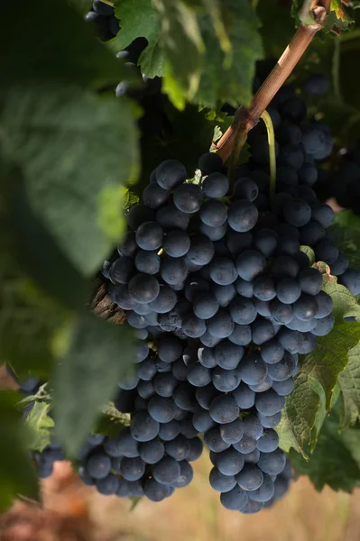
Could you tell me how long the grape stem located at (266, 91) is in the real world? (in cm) ~8.6 centimetres.
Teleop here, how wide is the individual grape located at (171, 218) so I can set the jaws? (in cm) ~1.6 centimetres.
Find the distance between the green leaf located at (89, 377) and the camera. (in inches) ~12.5 inches.
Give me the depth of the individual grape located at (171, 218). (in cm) ~43.1 centimetres.
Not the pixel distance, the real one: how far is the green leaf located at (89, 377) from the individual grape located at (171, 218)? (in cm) ~13.2 centimetres.
